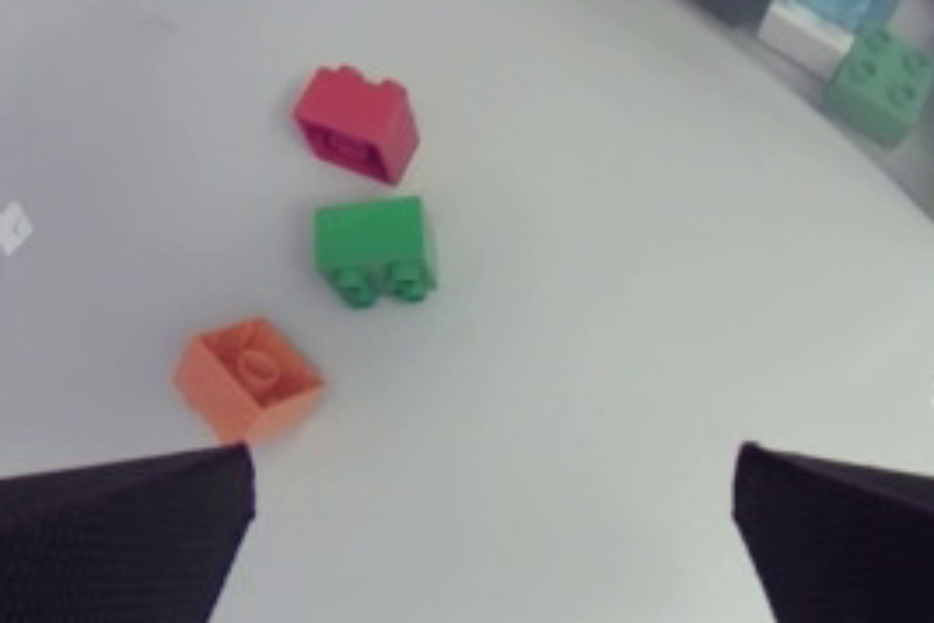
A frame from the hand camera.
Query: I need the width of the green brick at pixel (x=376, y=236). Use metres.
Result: 0.03m.
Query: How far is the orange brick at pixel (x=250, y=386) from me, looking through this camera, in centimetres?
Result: 22cm.
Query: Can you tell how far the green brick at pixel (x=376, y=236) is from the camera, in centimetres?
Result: 22cm.
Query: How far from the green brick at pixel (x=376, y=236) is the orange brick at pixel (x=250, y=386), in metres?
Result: 0.06m.
